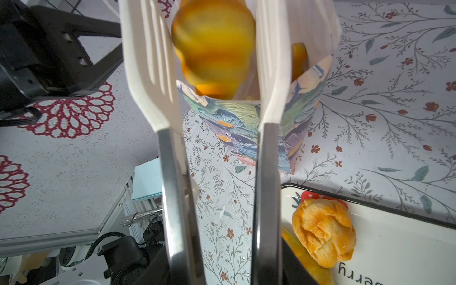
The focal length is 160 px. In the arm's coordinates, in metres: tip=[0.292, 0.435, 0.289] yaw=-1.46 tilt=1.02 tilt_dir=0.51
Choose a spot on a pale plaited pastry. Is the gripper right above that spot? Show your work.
Pale plaited pastry: pixel (323, 229)
Where the gripper would land: (224, 229)
Gap right in the image ≈ 0.041 m
Gap up in the image ≈ -0.010 m
Image right, in the arm's axes = (cos(yaw), sin(yaw)) = (cos(-1.46), sin(-1.46)) = (0.111, -0.994)
Image up, in the arm's axes = (-sin(yaw), cos(yaw)) = (0.994, 0.111)
Move = gap right * image right + gap up * image up = 0.041 * (0.111, -0.994) + (-0.010) * (0.994, 0.111) = (-0.005, -0.042) m
Target = tip + move = (0.292, 0.435) + (-0.005, -0.042) = (0.287, 0.393) m
Length of the move = sqrt((-0.005)^2 + (-0.042)^2) = 0.042 m
Lined up (within 0.02 m)? 0.042 >= 0.02, so no
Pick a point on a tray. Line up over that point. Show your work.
Tray: pixel (406, 244)
Where the gripper would land: (224, 229)
Gap right in the image ≈ 0.137 m
Gap up in the image ≈ -0.027 m
Image right, in the arm's axes = (cos(yaw), sin(yaw)) = (cos(-1.46), sin(-1.46)) = (0.111, -0.994)
Image up, in the arm's axes = (-sin(yaw), cos(yaw)) = (0.994, 0.111)
Move = gap right * image right + gap up * image up = 0.137 * (0.111, -0.994) + (-0.027) * (0.994, 0.111) = (-0.012, -0.139) m
Target = tip + move = (0.292, 0.435) + (-0.012, -0.139) = (0.280, 0.296) m
Length of the move = sqrt((-0.012)^2 + (-0.139)^2) = 0.140 m
Lined up to begin with (within 0.02 m)? 0.140 >= 0.02, so no
